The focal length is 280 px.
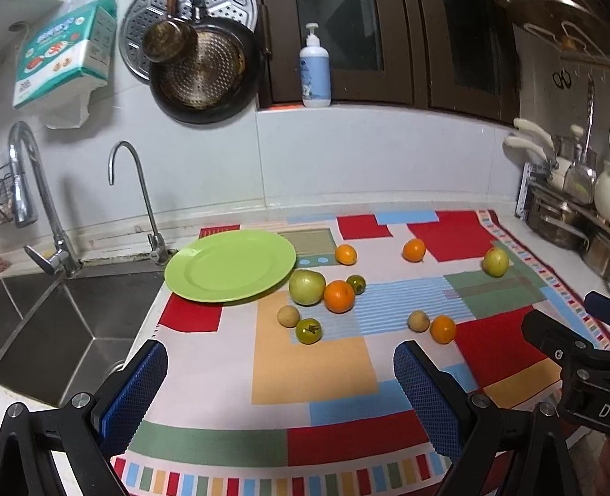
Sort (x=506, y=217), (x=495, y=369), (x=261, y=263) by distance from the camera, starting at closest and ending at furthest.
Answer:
1. (x=495, y=369)
2. (x=261, y=263)
3. (x=506, y=217)

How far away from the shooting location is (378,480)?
0.16 meters

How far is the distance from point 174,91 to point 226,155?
0.571 feet

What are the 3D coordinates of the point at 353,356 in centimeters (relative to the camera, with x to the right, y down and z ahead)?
(5.5, 11.9, 28.6)

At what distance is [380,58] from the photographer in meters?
0.52

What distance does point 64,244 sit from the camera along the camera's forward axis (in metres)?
0.46

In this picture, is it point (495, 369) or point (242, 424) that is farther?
point (495, 369)

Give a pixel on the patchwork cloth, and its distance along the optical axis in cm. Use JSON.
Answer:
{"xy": [311, 376], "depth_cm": 26.4}

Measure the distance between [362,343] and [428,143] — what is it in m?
0.48

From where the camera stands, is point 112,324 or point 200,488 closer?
point 200,488

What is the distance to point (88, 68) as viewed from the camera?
11.82 inches

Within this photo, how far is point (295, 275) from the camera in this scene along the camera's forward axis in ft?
1.17

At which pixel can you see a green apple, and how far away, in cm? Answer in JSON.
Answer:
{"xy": [306, 287], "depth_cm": 34.6}

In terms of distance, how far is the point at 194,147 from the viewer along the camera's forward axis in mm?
510

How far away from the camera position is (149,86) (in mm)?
415

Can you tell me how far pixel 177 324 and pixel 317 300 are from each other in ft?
0.62

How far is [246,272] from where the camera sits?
434mm

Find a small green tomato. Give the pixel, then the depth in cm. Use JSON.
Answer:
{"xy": [309, 330], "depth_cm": 29.5}

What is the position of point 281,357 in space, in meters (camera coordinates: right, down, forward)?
(-0.025, 0.121, 0.288)

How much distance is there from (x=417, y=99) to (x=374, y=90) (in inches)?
4.50

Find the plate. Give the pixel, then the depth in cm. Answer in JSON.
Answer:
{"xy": [230, 269], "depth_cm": 44.4}
